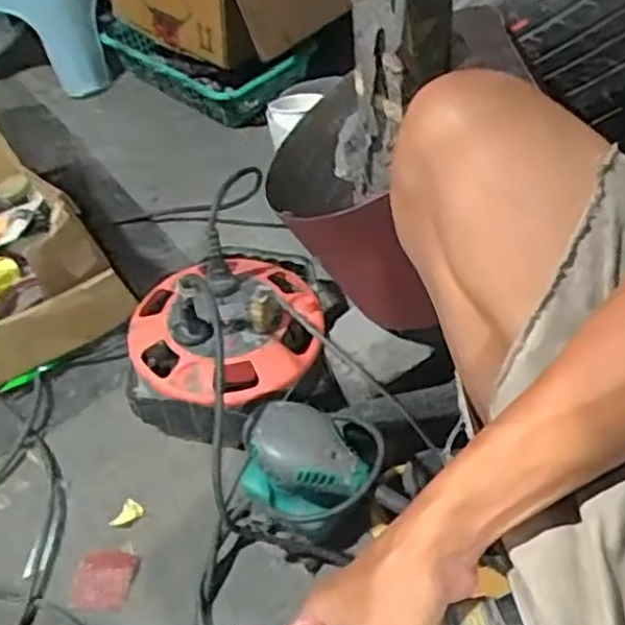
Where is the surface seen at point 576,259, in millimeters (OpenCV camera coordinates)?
(145, -29, 392)

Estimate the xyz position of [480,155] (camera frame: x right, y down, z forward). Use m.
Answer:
(0.095, -0.088, 0.410)

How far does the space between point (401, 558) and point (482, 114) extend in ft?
0.816

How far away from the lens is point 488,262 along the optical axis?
1.378 feet

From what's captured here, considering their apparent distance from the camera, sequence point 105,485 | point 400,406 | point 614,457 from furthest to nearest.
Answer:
point 105,485 → point 400,406 → point 614,457

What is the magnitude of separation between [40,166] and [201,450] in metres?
0.621

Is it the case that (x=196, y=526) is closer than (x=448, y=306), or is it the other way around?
(x=448, y=306)

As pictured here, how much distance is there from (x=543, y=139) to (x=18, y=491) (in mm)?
620

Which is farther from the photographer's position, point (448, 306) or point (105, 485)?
point (105, 485)

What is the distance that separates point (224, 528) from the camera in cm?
65.9

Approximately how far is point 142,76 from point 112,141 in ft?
0.385

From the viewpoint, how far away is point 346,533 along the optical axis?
0.668 metres

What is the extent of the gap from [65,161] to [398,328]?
0.711 meters

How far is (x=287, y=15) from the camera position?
1105mm

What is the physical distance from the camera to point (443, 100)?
16.64 inches

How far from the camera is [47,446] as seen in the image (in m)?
0.792

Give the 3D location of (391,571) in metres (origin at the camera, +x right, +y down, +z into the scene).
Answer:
(0.040, 0.131, 0.362)

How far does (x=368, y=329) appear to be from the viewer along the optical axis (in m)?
0.766

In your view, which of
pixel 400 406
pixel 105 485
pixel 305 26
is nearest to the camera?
pixel 400 406

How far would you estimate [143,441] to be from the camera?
0.798 meters

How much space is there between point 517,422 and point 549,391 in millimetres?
22

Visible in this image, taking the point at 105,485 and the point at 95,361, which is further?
the point at 95,361

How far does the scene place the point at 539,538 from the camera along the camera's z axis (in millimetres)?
381
